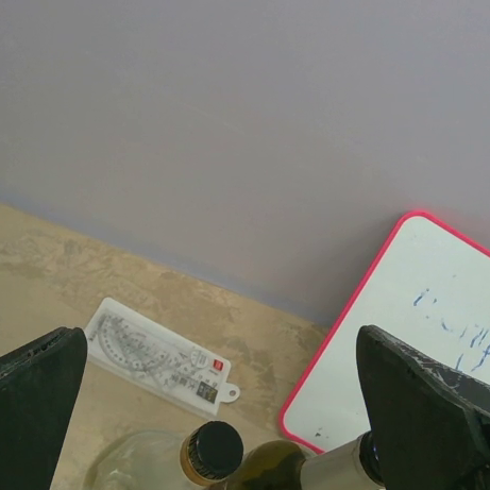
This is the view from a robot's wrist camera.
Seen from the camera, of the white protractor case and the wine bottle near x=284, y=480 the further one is the white protractor case.
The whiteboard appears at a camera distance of 51.4 centimetres.
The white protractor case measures 7.6 centimetres across.
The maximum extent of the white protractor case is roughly 19.3 centimetres.
